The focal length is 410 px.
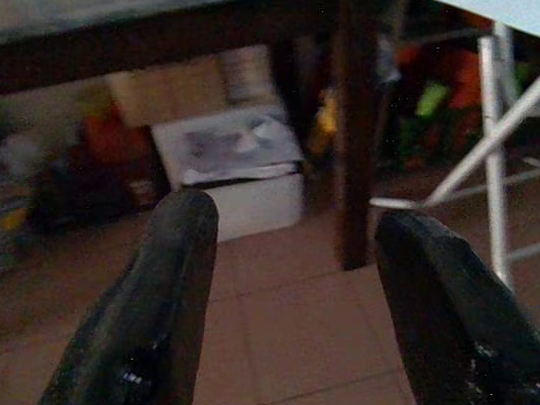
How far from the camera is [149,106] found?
1094 mm

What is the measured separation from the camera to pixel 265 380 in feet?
2.78

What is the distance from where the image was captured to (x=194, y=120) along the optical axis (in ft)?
3.70

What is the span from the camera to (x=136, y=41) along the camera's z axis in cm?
56.1

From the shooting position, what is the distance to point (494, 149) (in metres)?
0.77

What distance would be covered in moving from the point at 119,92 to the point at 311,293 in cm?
70.6

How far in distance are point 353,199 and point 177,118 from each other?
1.828 ft

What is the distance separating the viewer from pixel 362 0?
0.58 metres

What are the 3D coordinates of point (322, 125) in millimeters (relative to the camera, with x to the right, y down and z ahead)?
(143, -209, 1105)

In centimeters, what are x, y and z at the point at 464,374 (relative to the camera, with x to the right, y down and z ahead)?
(3.0, 2.7, 6.3)

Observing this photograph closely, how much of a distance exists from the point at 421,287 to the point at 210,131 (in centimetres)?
105.8

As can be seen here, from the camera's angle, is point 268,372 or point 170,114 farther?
point 170,114

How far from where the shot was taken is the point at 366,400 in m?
0.80

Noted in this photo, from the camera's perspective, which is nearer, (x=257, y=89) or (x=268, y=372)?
(x=268, y=372)

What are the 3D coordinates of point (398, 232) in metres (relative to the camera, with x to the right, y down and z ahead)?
(0.029, 0.007, 0.093)

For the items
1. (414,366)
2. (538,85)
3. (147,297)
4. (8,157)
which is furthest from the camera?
(8,157)

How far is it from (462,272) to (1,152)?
4.240 feet

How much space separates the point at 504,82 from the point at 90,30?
70.7cm

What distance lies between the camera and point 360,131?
0.76 m

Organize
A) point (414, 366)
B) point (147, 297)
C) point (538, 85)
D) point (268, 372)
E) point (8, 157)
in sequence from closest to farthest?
point (147, 297) < point (414, 366) < point (538, 85) < point (268, 372) < point (8, 157)

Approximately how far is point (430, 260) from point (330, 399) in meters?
0.82

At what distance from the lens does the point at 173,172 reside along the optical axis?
121.9 cm
